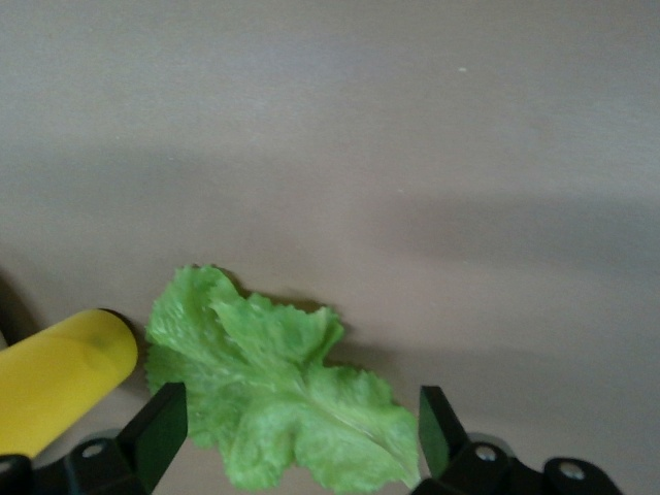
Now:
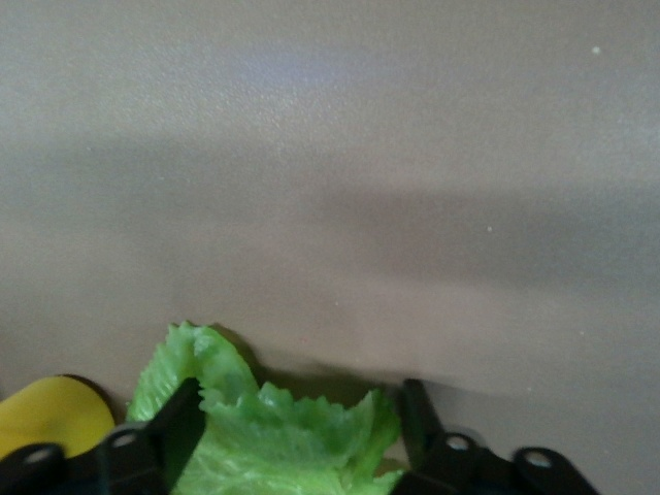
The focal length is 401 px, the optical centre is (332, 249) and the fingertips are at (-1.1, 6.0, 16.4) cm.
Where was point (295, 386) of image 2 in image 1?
[273, 297]
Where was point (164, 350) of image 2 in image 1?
[172, 285]
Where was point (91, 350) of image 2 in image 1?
[117, 288]
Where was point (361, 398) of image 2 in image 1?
[317, 308]
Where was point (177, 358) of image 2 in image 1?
[183, 290]
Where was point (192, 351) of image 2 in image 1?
[193, 285]
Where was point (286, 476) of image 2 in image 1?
[262, 377]
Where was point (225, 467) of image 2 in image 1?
[217, 372]
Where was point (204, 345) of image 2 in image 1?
[203, 279]
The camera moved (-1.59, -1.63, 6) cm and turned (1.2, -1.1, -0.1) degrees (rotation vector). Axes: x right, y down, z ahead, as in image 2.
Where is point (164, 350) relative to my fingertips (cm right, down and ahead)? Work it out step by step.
In image 1: (172, 285)
Lens distortion: small
With the camera's turn undone = (172, 285) rotated by (-1.2, 1.1, 0.1) degrees = (180, 293)
Parallax in y = 293 - 350 = -57 px
Pixels from centre = 293 - 249 = 44 px
Depth = (focal length × move down - pixels from centre × move ahead) / parallax = (401 × (-1.63) - 44 × 6) / (-57) = (-653.63 - 264) / (-57) = -917.63 / (-57) = 16.1 cm
Right of the camera = (x - centre x) × depth / focal length = (164 - 332) × 16.1 / 401 = -6.7 cm
Down from the camera = (y - centre y) × depth / focal length = (350 - 249) × 16.1 / 401 = 4.1 cm
Offset = (right, down, depth) - fingertips = (-6.7, 4.1, 16.1) - (-1.1, 6.0, 16.4) = (-5.6, -1.9, -0.3) cm
Is that point where the fingertips would close? no
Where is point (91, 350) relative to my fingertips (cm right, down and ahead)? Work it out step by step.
In image 1: (117, 288)
Lens distortion: small
With the camera's turn undone = (117, 288) rotated by (-1.2, 1.1, 0.1) degrees = (126, 296)
Parallax in y = 296 - 350 = -54 px
Pixels from centre = 296 - 249 = 47 px
Depth = (focal length × move down - pixels from centre × move ahead) / parallax = (401 × (-1.63) - 47 × 6) / (-54) = (-653.63 - 282) / (-54) = -935.63 / (-54) = 17.3 cm
Right of the camera ≈ -10.6 cm
Down from the camera ≈ 4.4 cm
Offset = (right, down, depth) - fingertips = (-10.6, 4.4, 17.3) - (-1.1, 6.0, 16.4) = (-9.5, -1.6, 0.9) cm
Is that point where the fingertips would close? no
